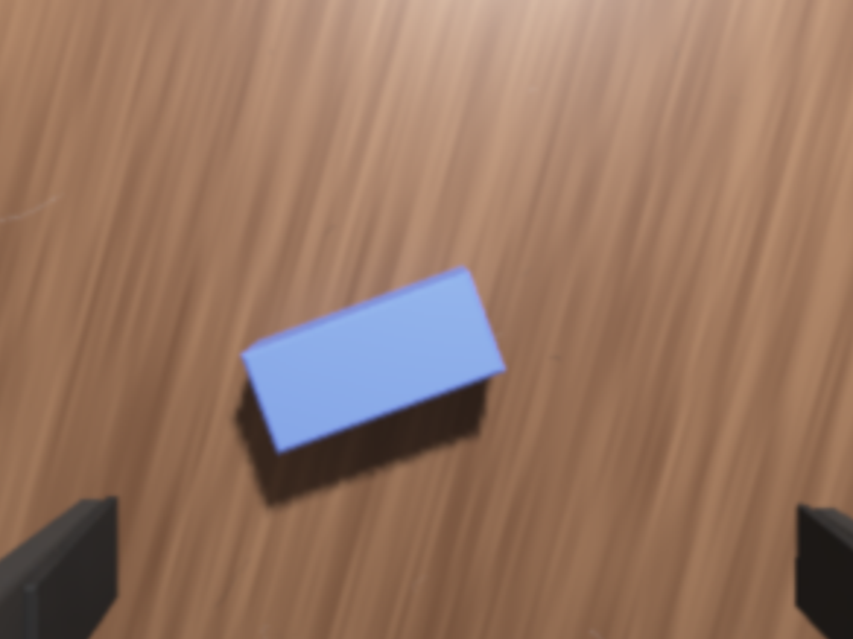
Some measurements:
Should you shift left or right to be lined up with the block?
Left
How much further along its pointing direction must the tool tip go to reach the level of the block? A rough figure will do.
Around 9 cm
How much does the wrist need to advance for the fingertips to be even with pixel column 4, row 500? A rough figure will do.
Around 12 cm
